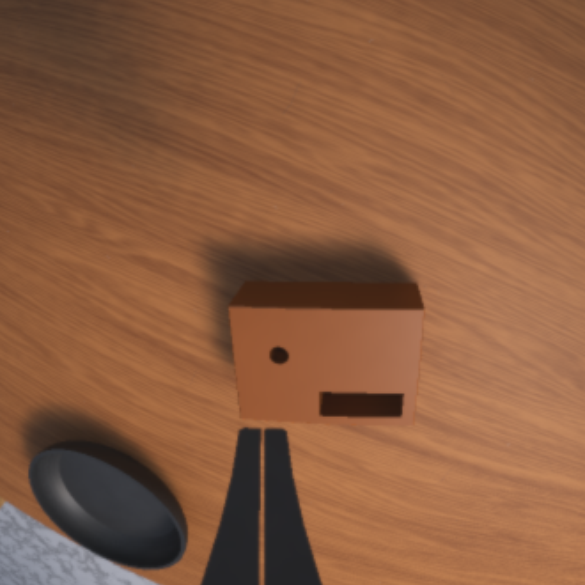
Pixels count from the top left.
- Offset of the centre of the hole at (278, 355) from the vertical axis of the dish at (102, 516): 0.20 m
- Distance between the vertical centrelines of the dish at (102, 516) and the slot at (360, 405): 0.21 m
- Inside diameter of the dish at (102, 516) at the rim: 0.12 m
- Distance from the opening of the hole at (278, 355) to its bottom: 0.01 m
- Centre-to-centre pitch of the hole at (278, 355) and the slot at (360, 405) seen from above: 0.04 m
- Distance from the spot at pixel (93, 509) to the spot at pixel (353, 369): 0.26 m
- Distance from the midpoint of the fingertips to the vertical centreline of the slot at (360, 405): 0.05 m
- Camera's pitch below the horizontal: 66 degrees
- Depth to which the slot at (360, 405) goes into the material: 0.02 m
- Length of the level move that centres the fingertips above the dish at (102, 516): 0.22 m
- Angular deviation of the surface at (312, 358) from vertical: 90 degrees
